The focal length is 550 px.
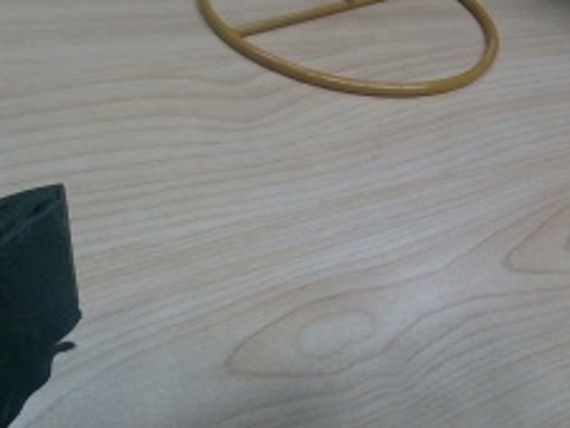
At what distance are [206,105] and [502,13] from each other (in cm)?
20.3

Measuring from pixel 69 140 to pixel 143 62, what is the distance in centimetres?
5.7

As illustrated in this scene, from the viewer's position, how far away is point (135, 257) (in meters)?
0.161

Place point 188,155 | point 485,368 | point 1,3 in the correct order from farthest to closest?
1. point 1,3
2. point 188,155
3. point 485,368

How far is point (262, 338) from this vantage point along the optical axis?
15.0 cm

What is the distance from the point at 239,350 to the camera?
14.6 cm

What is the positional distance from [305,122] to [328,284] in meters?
0.078

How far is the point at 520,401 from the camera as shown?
147 mm

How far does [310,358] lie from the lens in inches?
5.80

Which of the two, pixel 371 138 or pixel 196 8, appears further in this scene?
pixel 196 8

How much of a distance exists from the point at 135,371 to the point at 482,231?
0.122 m

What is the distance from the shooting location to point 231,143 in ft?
0.664

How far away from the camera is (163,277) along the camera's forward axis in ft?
0.519

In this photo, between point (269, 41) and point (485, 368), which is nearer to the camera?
point (485, 368)

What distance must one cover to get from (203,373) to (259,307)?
0.081 ft

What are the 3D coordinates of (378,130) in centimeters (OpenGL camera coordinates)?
(3.8, 3.4, -22.1)

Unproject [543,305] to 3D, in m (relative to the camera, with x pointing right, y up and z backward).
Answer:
(0.080, -0.028, -0.171)

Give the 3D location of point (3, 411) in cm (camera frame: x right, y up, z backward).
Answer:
(-3.6, -2.5, -7.0)

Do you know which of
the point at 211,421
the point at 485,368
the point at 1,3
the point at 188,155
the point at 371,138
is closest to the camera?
the point at 211,421

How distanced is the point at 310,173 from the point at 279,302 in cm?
5.7

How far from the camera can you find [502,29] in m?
0.303

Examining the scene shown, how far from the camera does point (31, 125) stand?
7.65 inches
